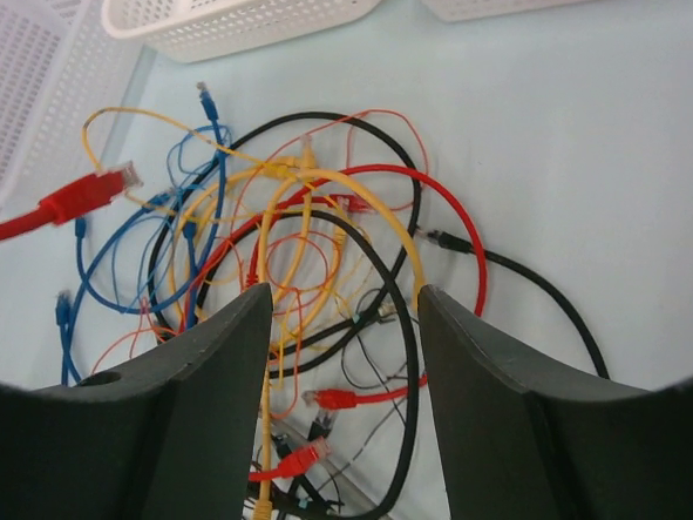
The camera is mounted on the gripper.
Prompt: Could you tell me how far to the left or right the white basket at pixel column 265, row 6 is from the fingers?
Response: 7.4 centimetres to the left

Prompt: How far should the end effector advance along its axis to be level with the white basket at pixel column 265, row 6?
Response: 34.9 centimetres

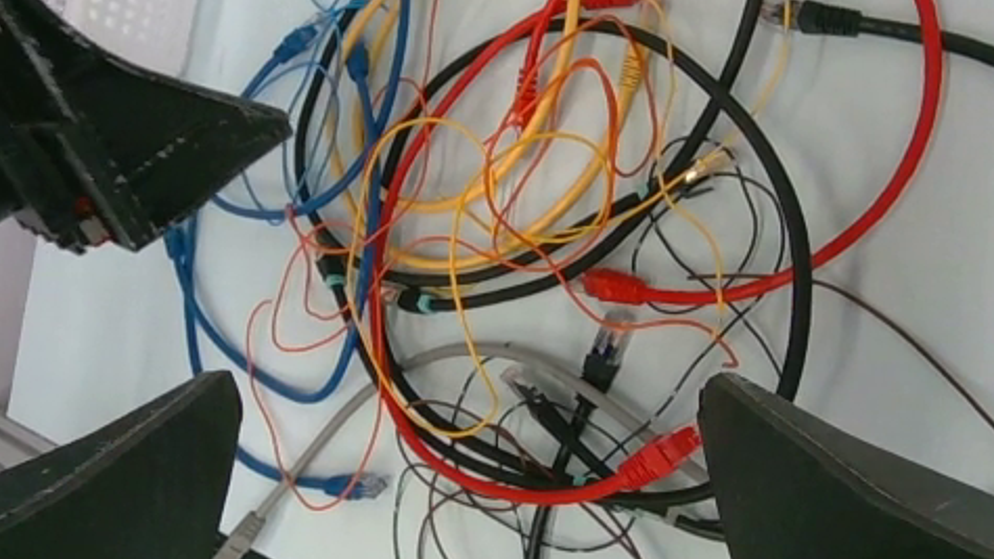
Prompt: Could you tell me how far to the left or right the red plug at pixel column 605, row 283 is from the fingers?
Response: 6.0 centimetres to the right

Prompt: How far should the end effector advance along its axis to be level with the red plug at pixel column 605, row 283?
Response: 15.2 centimetres

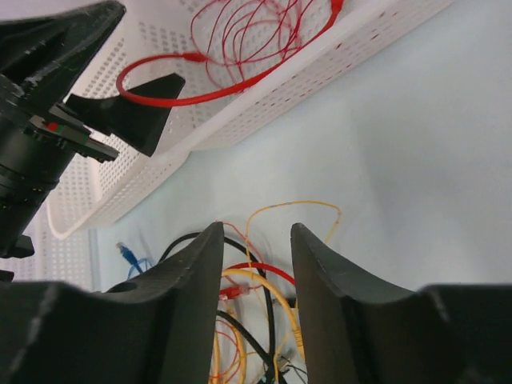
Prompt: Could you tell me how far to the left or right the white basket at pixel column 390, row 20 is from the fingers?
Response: 9.7 centimetres to the right

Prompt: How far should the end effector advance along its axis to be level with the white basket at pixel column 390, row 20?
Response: 16.0 centimetres

